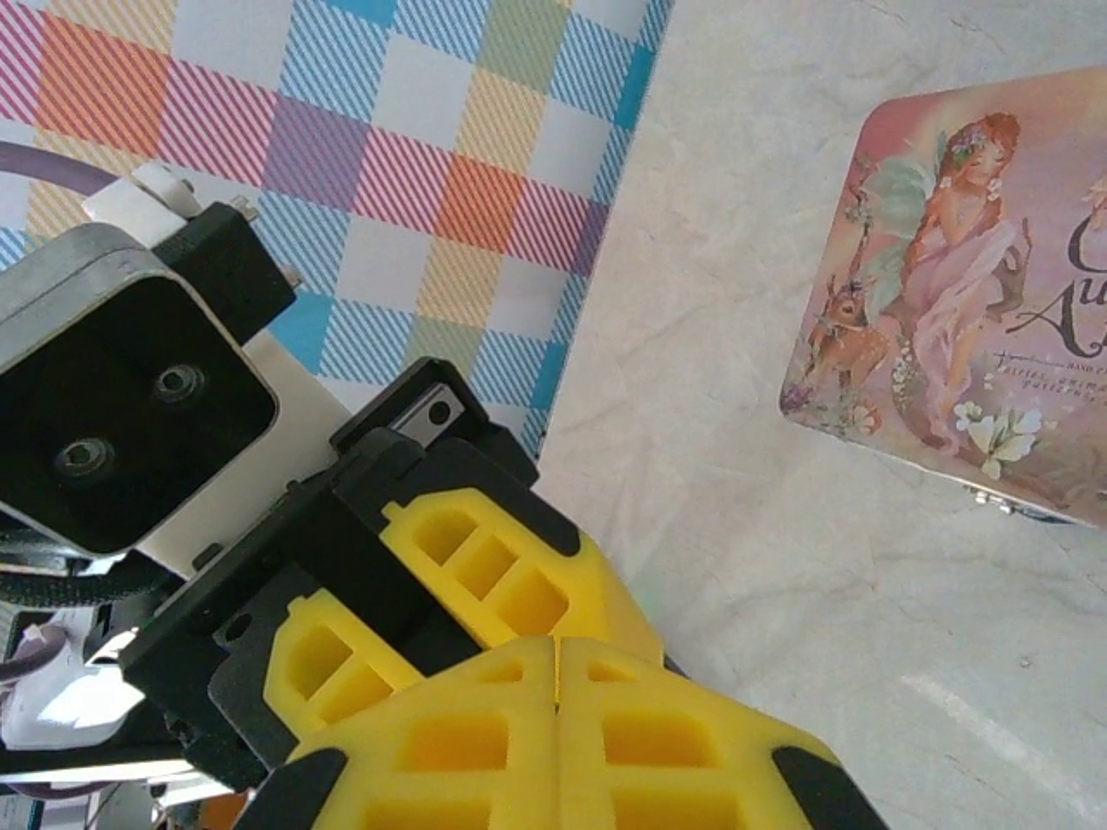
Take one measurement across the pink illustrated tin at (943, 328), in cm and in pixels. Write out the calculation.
Actual size ≈ 18.5 cm
Opposite edges: (943, 94), (943, 472)
Size in the image = 472 - 94 = 378 px
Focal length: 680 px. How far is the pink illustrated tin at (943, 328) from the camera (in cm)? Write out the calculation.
Depth = focal length · actual size / size in the image = 680 · 18.5 / 378 = 33.3 cm
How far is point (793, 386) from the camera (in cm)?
38.6
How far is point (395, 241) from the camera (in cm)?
71.6
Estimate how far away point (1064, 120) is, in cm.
28.3
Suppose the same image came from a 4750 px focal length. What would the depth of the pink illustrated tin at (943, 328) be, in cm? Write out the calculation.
Depth = focal length · actual size / size in the image = 4750 · 18.5 / 378 = 232.5 cm
